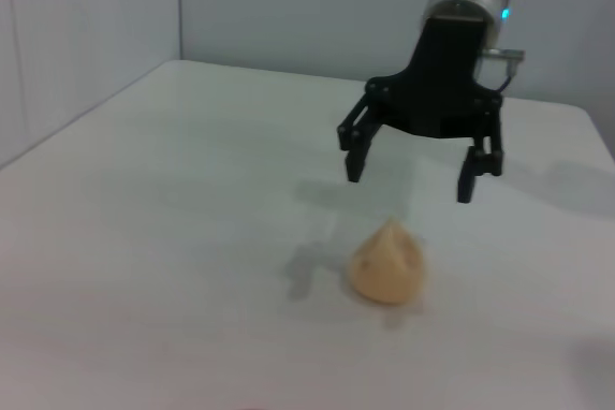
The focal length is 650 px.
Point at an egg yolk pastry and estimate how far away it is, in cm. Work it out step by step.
Location: (386, 264)
Endpoints: (363, 297), (418, 242)
Span in pixels = sqrt((418 - 363)^2 + (297 - 242)^2) = 78 px
Actual span: about 5.6 cm
Depth = focal length * actual span / span in pixels = 650 * 5.6 / 78 = 46.7 cm
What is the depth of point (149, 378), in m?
0.388
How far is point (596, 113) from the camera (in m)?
0.923
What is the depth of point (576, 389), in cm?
40.2
